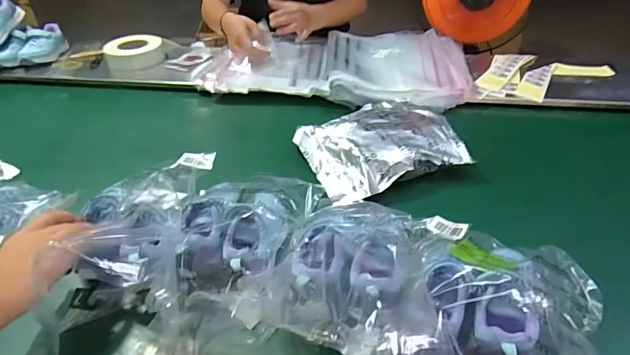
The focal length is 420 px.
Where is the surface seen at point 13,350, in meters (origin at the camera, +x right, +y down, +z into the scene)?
(-0.339, 0.194, 0.472)

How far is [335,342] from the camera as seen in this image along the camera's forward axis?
45.5 centimetres

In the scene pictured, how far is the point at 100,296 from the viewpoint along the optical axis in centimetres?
50.1

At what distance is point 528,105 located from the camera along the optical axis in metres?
0.89

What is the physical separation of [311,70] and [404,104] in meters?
0.25

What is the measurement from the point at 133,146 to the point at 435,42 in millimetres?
723

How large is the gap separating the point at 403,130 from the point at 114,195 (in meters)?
0.46

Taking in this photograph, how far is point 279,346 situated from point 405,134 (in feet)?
1.31

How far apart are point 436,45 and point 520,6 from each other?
26.8 cm

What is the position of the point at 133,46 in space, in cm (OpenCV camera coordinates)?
(-46.1, -33.3, 106.7)

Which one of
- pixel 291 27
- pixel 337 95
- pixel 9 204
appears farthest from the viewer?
pixel 291 27

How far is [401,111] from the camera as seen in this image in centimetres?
79.5

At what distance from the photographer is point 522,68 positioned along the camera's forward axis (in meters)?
0.96

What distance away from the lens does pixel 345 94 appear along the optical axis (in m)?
0.87

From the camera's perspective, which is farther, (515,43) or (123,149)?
(515,43)

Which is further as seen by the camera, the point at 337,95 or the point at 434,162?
the point at 337,95

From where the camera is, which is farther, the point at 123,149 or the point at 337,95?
the point at 337,95

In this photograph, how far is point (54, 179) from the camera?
68.4 cm

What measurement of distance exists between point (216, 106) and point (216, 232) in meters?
0.45

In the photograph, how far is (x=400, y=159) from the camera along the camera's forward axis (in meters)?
0.66

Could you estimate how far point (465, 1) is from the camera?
107.9 cm

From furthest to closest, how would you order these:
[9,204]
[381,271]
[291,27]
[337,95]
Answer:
[291,27], [337,95], [9,204], [381,271]

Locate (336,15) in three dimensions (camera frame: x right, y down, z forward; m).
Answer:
(0.054, -0.410, 1.068)
